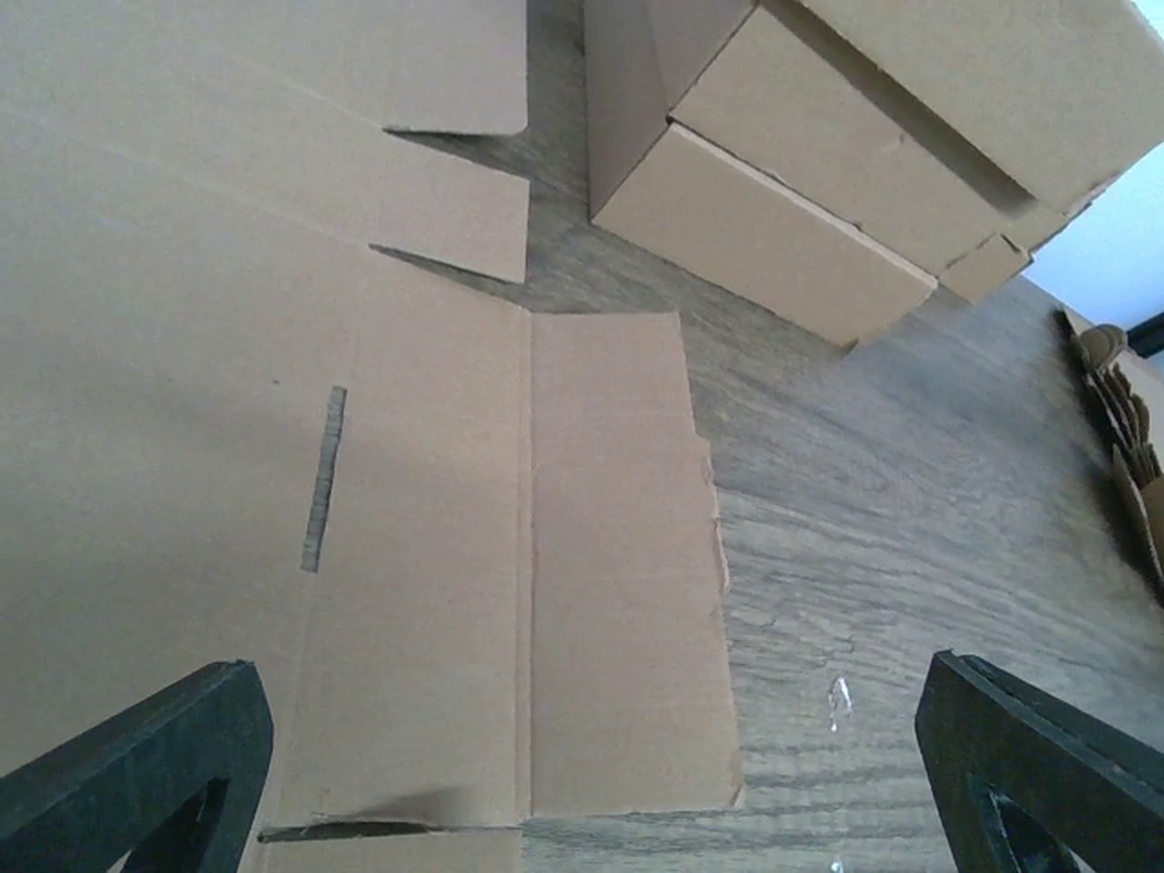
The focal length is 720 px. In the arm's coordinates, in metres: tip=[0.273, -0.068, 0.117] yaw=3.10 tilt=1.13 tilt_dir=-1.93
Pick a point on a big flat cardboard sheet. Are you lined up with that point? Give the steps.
Big flat cardboard sheet: at (366, 473)
Where the gripper would land, going straight down: (357, 800)
Error right in the image ≈ -0.013 m
Error up in the image ≈ 0.086 m
Image right, in the arm's axes = (cos(yaw), sin(yaw)) = (cos(3.10), sin(3.10)) = (-0.999, 0.042)
Image up, in the arm's axes = (-sin(yaw), cos(yaw)) = (-0.042, -0.999)
Move = error right · image right + error up · image up = -0.013 · (-0.999, 0.042) + 0.086 · (-0.042, -0.999) = (0.009, -0.086) m
Target = tip + move = (0.273, -0.068) + (0.009, -0.086) = (0.282, -0.154) m
Distance to move = √(0.009² + (-0.086)²) = 0.086 m
Lined up (within 0.02 m)? 0.086 ≥ 0.02, so no
